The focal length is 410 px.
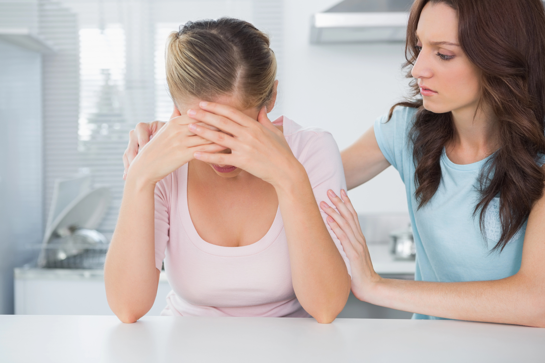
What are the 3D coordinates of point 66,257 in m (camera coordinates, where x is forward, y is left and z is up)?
(2.04, 1.03, -0.38)

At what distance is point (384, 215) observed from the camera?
234 centimetres

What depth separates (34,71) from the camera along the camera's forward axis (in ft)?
7.55

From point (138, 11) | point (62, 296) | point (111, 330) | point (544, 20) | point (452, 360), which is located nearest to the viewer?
point (452, 360)

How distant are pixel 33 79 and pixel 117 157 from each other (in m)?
0.61

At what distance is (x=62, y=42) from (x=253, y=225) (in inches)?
82.9

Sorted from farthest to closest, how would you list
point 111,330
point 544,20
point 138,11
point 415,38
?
point 138,11 → point 415,38 → point 544,20 → point 111,330

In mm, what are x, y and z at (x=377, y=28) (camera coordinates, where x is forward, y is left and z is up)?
(1834, -471, 688)

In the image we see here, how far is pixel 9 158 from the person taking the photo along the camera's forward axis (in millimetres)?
2088

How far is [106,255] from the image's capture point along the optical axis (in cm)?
87

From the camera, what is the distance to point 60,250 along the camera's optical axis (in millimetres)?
2020

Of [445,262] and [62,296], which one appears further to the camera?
[62,296]

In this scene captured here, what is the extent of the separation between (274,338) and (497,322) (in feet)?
1.46

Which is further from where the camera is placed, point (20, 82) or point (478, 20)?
point (20, 82)

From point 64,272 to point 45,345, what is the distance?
141 centimetres

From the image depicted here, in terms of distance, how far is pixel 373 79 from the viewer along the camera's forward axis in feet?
7.72

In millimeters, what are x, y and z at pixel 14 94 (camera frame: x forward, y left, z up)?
(2113, 1336, 452)

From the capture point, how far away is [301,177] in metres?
0.78

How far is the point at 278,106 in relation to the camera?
2408 millimetres

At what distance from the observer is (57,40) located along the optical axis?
240 cm

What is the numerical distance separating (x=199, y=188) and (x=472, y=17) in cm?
69

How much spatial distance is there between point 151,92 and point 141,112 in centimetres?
14
